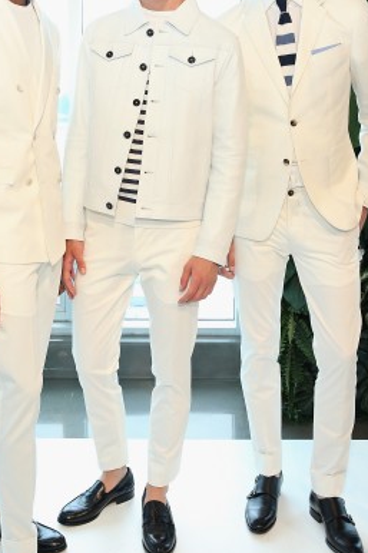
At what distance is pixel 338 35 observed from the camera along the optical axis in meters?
2.45

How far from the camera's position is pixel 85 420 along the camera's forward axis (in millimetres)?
3835

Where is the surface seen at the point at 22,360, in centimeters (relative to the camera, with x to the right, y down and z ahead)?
(-40, 21, 216)

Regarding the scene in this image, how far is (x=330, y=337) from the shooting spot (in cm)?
257

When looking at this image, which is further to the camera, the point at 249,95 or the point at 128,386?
the point at 128,386

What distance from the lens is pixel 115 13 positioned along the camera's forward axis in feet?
8.02

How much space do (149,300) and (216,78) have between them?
65cm

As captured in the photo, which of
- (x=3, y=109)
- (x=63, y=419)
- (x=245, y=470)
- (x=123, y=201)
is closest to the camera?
(x=3, y=109)

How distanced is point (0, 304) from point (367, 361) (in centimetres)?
209

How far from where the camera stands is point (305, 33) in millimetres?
2431

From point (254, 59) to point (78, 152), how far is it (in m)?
0.56

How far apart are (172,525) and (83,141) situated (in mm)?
1153

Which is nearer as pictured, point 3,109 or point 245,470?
point 3,109

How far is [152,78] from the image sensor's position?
2.35 metres

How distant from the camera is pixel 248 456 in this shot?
322 centimetres

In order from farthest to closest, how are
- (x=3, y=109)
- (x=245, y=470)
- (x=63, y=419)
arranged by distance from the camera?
1. (x=63, y=419)
2. (x=245, y=470)
3. (x=3, y=109)

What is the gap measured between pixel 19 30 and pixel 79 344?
0.95 m

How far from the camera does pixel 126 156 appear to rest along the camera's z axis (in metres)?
2.41

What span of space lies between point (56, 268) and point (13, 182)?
12.1 inches

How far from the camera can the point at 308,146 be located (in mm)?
2488

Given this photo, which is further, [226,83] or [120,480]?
[120,480]

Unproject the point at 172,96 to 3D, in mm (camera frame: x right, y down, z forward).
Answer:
(-31, -483, 2340)

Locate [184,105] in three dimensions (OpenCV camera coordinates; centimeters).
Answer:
(0, -46, 234)
